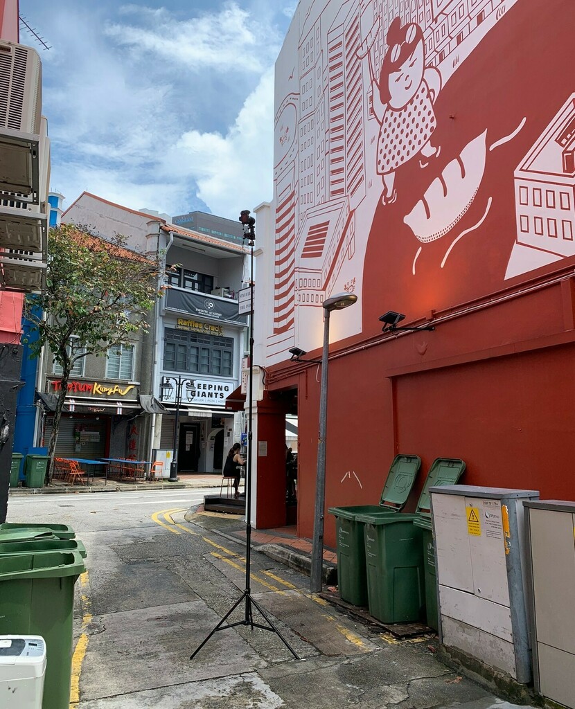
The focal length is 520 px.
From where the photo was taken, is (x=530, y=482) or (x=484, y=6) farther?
(x=484, y=6)

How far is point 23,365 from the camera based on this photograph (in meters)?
22.4

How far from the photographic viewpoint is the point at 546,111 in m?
5.57

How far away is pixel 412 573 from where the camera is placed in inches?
215

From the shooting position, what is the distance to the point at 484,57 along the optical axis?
21.6 ft

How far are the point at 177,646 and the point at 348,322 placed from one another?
5806 millimetres

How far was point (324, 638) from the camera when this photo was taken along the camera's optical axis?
516 centimetres

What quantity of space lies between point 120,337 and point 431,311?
17.1 metres

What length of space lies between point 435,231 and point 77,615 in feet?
21.3

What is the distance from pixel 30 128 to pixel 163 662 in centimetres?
490

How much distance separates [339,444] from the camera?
359 inches

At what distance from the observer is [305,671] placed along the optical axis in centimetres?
439

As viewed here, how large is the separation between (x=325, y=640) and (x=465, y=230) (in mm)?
5000

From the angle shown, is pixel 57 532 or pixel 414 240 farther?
pixel 414 240

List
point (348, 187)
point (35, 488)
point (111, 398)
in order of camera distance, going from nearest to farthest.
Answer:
point (348, 187) → point (35, 488) → point (111, 398)

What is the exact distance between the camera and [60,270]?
19.4m

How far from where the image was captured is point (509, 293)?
18.9 ft

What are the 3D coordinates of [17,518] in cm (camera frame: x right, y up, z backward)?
(-614, -374, -1182)

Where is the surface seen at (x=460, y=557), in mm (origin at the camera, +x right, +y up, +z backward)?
(1500, -1758, -4508)

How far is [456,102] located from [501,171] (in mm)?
1561

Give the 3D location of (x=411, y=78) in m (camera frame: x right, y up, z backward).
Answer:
(1.92, 4.28, -8.05)

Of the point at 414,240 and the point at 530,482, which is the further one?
the point at 414,240

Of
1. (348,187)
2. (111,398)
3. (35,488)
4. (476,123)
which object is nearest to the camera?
(476,123)
